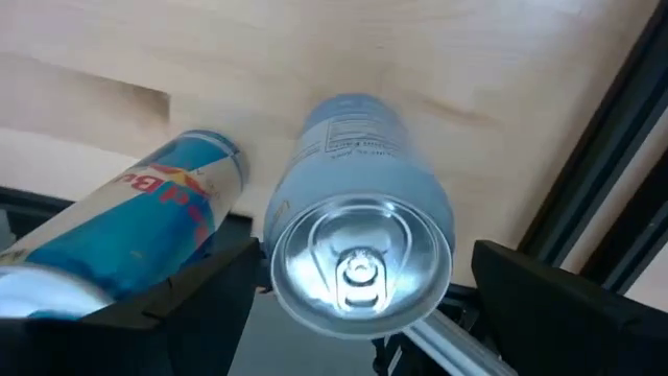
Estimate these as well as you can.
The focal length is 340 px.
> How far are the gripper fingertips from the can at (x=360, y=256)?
roughly 7mm
